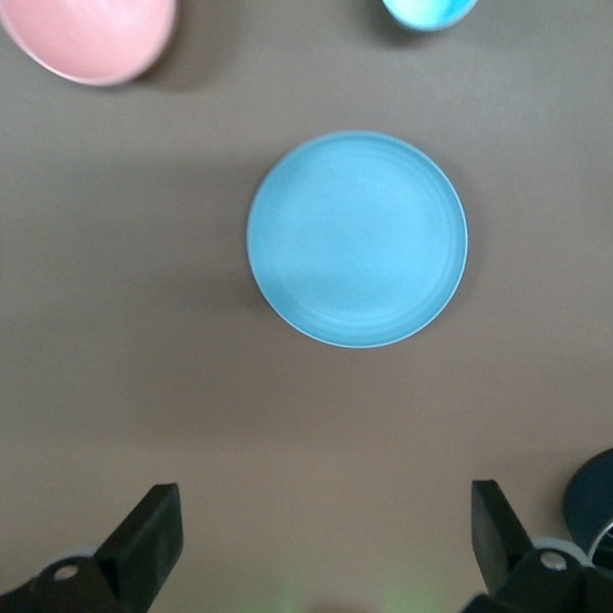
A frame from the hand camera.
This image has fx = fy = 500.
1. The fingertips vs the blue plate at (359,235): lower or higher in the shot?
In the shot, the fingertips appear lower than the blue plate at (359,235).
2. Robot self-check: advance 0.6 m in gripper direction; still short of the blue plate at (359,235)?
No.
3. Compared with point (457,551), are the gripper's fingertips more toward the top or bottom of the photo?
The gripper's fingertips are closer to the top edge than point (457,551).
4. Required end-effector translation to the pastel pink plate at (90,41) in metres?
Head 0.209 m left, 0.250 m up and 0.271 m forward.
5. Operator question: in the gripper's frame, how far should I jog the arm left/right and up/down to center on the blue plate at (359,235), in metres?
Aligning the claw with the blue plate at (359,235) in the end effector's frame takes 0.012 m right and 0.092 m up.
